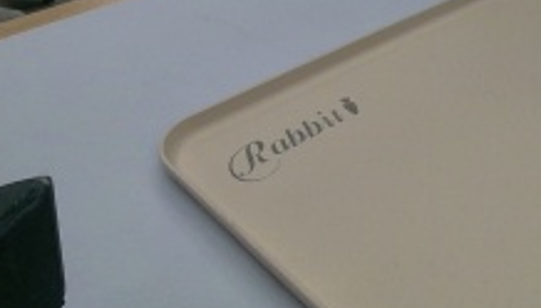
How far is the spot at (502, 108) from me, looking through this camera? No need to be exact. 33 centimetres
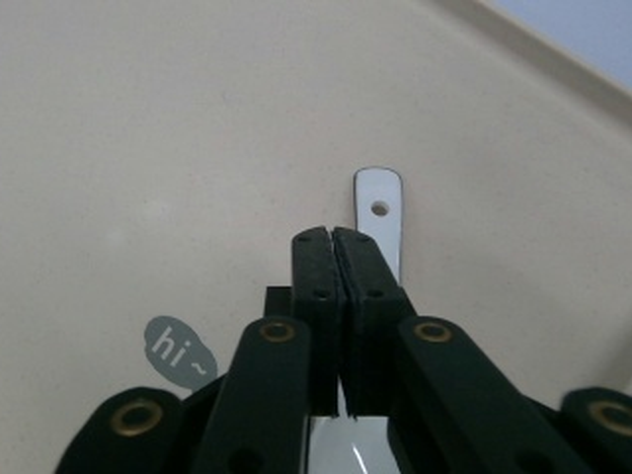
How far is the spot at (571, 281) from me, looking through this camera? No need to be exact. 15 centimetres
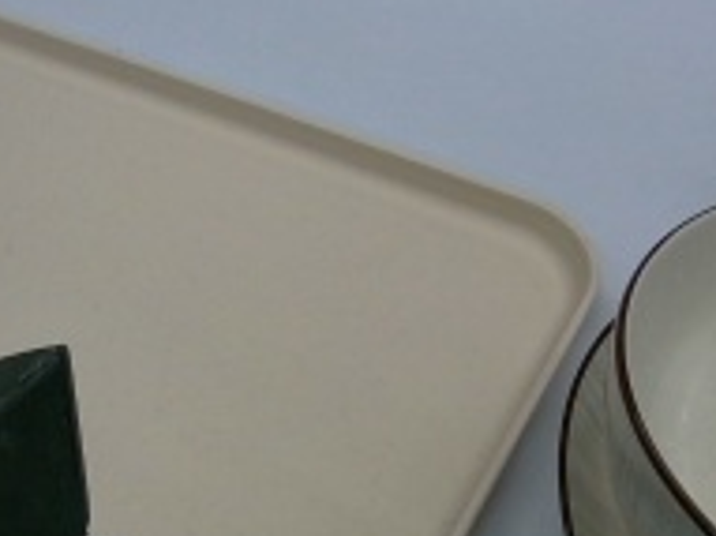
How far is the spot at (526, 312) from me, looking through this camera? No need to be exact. 24 centimetres
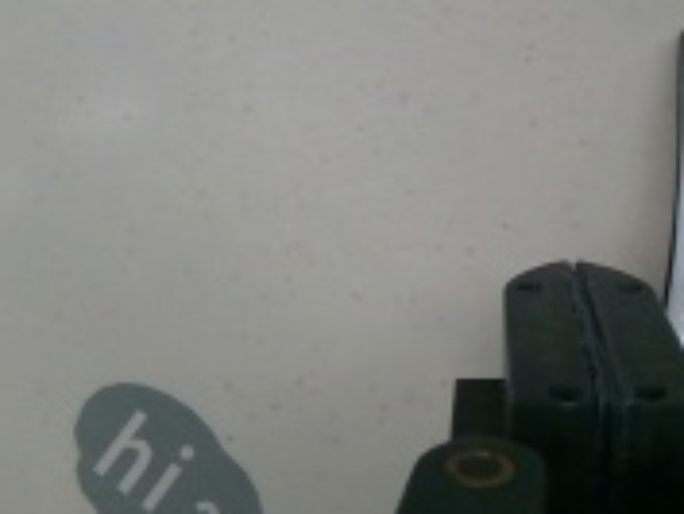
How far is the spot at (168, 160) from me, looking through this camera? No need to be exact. 13 centimetres
